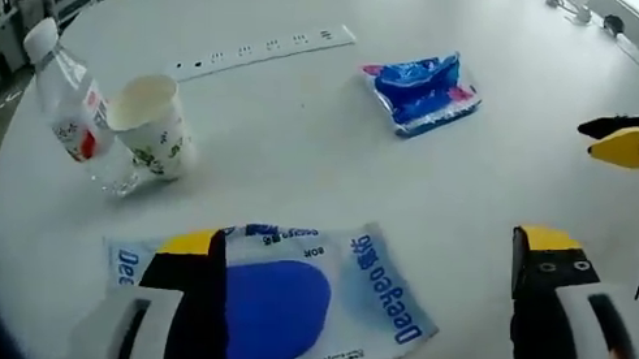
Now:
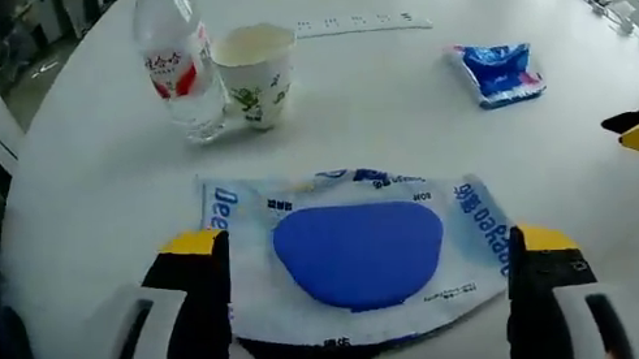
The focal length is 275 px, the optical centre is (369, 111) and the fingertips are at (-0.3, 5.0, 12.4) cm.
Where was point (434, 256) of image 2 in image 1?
[319, 320]
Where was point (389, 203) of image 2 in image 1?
[275, 263]
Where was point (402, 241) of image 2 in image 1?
[287, 303]
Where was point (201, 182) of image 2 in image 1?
[107, 244]
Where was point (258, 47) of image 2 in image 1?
[143, 106]
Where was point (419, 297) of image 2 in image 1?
out of view
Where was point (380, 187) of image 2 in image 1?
[269, 244]
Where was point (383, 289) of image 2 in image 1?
[265, 351]
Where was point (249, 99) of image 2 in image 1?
[145, 156]
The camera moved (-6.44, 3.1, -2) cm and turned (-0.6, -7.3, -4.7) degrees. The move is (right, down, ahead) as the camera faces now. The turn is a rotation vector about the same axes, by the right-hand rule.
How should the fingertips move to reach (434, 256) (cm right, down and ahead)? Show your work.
Match in image 1: (319, 320)
Lens distortion: too large to triangulate
Depth ≈ 15.3 cm
Right of the camera ≈ 4.1 cm
Down from the camera ≈ 9.2 cm
From the fingertips = (right, down, depth) - fingertips = (4.1, 9.2, 15.3) - (-0.3, 5.0, 12.4) = (4.4, 4.2, 2.9) cm
If I closed now, would that point be between the fingertips? no
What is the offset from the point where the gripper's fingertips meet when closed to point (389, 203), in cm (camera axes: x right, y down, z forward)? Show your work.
Match in image 1: (275, 263)
Lens distortion: too large to triangulate
Depth ≈ 18.6 cm
Right of the camera ≈ 1.4 cm
Down from the camera ≈ 6.5 cm
From the fingertips = (right, down, depth) - fingertips = (1.4, 6.5, 18.6) - (-0.3, 5.0, 12.4) = (1.7, 1.5, 6.2) cm
If I closed now, would that point be between the fingertips? no
